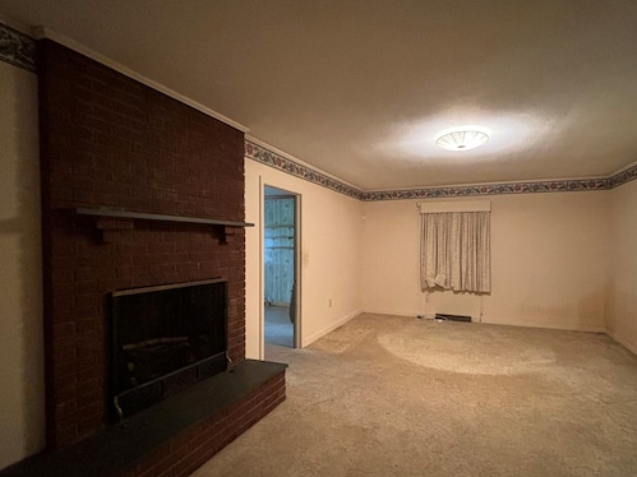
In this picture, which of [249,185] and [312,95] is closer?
[312,95]

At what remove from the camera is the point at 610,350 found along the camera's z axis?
3.62 meters

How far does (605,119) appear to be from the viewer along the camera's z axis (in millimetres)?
2413

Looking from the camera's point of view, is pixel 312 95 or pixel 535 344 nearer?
pixel 312 95

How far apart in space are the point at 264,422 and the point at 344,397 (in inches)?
27.4

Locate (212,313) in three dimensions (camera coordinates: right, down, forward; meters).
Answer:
(-0.81, 0.60, 2.65)

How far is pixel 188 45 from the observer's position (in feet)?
5.84

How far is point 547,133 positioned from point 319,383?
9.99 ft

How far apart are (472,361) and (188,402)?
2847mm

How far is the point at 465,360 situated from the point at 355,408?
5.36 ft

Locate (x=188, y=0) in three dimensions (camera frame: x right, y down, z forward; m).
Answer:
(-0.52, -0.96, 1.45)

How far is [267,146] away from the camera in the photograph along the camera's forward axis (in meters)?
3.41

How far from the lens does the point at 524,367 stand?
3186mm

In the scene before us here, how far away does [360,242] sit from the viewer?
237 inches

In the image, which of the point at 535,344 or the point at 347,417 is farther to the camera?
the point at 535,344

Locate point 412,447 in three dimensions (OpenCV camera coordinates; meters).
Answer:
(0.62, 1.35, 2.01)

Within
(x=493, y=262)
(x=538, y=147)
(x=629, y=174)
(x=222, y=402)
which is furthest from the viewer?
(x=493, y=262)

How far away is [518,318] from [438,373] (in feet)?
8.63

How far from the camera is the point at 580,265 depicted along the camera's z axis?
4521 millimetres

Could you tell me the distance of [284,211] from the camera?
6.96 metres

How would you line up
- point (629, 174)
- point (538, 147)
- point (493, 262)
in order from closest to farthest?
point (538, 147) < point (629, 174) < point (493, 262)

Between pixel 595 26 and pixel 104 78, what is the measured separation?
2.47 m

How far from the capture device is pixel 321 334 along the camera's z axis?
454 cm
